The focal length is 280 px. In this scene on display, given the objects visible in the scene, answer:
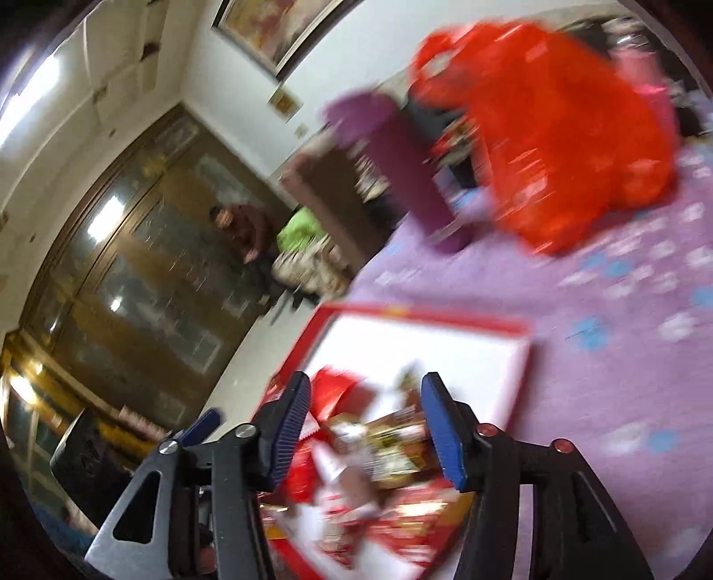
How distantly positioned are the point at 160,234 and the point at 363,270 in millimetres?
2897

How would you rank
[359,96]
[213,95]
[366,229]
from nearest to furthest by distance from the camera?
[359,96]
[366,229]
[213,95]

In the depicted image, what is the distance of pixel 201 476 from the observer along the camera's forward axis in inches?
2.43

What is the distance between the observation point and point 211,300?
2.639 metres

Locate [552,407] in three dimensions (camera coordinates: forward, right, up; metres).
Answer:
(0.143, 0.127, -0.067)

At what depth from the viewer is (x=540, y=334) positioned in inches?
7.03

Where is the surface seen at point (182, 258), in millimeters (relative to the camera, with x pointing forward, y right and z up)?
(2403, -1904, 510)

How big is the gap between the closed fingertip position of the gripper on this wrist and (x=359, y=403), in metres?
0.130

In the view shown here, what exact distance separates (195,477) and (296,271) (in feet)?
6.629

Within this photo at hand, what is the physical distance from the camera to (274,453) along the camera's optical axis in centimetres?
7.2

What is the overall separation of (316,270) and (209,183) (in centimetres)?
193.4

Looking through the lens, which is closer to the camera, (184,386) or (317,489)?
(317,489)

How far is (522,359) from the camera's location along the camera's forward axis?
0.159m

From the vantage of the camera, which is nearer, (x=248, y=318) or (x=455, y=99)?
(x=455, y=99)

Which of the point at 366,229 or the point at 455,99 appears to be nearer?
the point at 455,99

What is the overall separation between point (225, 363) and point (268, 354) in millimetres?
919

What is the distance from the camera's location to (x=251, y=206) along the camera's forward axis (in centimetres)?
213.5

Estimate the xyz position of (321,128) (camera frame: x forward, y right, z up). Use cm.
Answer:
(196.5, -36.4, 152.0)

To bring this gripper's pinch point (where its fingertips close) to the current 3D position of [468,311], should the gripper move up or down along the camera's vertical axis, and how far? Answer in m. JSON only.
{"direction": "up", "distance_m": 0.033}

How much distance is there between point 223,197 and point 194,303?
121.0cm

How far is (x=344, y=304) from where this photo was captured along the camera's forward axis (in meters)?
0.318

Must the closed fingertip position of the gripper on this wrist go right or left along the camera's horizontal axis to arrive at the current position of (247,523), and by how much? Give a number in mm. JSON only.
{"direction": "left", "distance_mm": 27}

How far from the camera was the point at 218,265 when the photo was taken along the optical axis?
2.664 meters

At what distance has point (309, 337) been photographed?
34.1 cm

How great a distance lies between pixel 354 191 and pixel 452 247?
1113 millimetres

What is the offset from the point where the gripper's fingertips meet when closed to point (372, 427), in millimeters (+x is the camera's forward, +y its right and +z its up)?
(53, 5, -49)

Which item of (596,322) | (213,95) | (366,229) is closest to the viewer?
(596,322)
